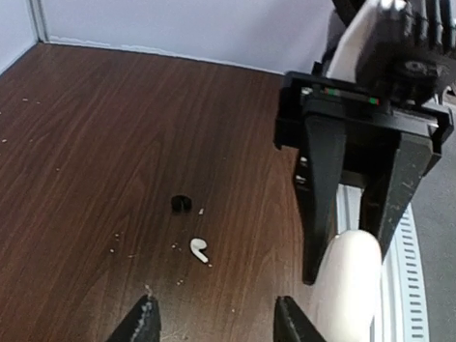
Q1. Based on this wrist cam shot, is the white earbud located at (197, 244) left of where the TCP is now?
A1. yes

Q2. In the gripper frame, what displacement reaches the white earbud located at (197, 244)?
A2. left: 22 mm / down: 178 mm / forward: 228 mm

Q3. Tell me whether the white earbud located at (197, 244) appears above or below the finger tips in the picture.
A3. above

